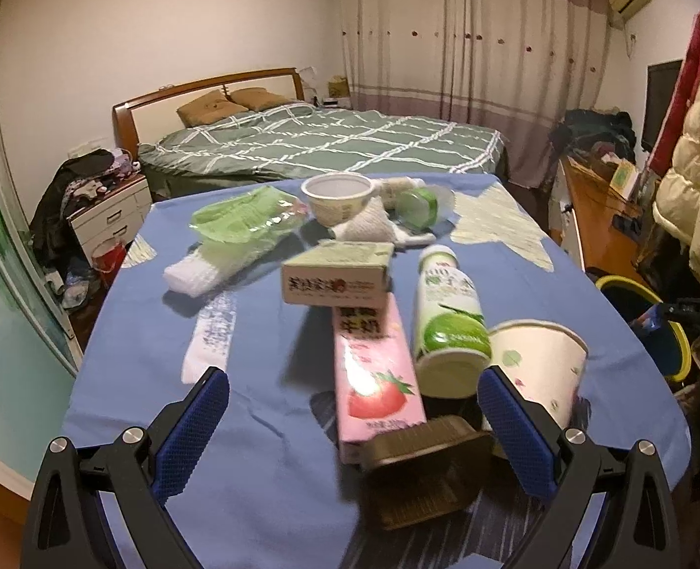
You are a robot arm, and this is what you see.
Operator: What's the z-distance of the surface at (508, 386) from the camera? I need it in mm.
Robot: 89mm
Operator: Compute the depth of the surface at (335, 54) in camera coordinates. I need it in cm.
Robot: 286.8cm
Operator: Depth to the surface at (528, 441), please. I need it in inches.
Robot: 2.7in
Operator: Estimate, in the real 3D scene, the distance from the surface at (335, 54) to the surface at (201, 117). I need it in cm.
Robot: 203.6cm
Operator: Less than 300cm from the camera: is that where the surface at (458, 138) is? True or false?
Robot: true
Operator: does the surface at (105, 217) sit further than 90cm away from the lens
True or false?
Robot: true
